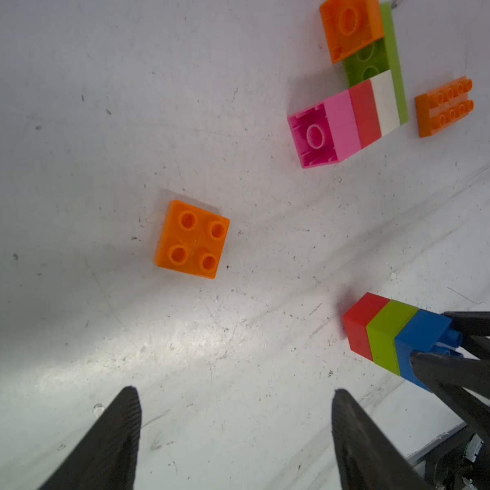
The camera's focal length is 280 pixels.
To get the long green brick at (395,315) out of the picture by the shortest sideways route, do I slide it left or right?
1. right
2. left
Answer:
1
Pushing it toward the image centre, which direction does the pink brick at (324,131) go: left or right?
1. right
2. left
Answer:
2
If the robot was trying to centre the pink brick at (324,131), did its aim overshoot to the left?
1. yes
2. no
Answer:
1
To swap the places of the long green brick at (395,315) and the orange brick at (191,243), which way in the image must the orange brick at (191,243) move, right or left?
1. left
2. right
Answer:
2
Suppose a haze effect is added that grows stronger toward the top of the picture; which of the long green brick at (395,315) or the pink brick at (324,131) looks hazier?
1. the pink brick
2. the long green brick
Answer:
1
